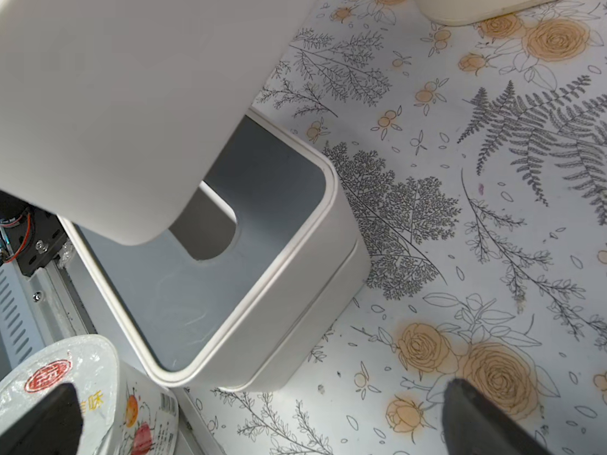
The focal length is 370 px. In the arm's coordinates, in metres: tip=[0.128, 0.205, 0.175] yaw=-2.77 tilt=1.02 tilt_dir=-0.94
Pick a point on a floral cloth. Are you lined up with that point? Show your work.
Floral cloth: pixel (547, 146)
Going straight down, the gripper lands at: (361, 409)
Offset right in the picture ≈ 0.143 m
Offset up in the picture ≈ 0.148 m
Picture right, in the arm's axes = (cos(yaw), sin(yaw)) = (cos(-2.77), sin(-2.77)) = (-0.932, -0.363)
Picture up, in the arm's axes = (-sin(yaw), cos(yaw)) = (0.363, -0.932)
Move = offset right · picture right + offset up · picture up = 0.143 · (-0.932, -0.363) + 0.148 · (0.363, -0.932) = (-0.080, -0.190) m
New position = tip + move = (0.128, 0.205) + (-0.080, -0.190) = (0.048, 0.015) m
Length of the move = √((-0.080)² + (-0.190)²) = 0.206 m
Lined up (within 0.02 m)? 0.206 ≥ 0.02, so no
